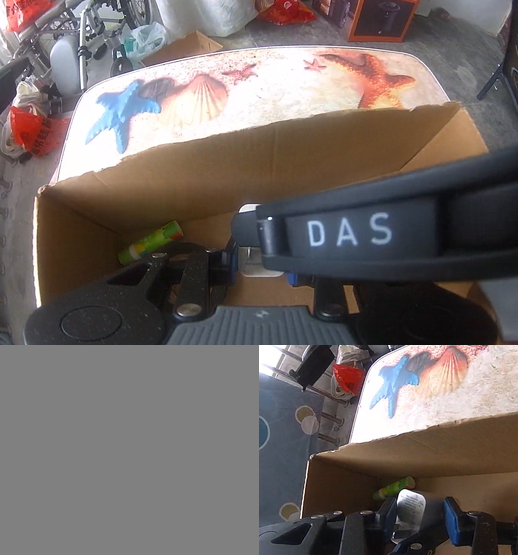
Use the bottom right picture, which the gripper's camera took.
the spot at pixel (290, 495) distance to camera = 48.9 inches
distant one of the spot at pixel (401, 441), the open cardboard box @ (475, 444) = The spot at pixel (401, 441)
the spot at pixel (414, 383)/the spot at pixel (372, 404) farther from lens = The spot at pixel (372, 404)
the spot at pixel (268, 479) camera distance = 45.8 inches
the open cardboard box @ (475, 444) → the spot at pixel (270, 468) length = 50.6 inches
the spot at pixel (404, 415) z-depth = 13.2 inches
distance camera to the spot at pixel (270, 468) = 46.5 inches
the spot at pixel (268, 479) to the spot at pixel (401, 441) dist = 48.8 inches
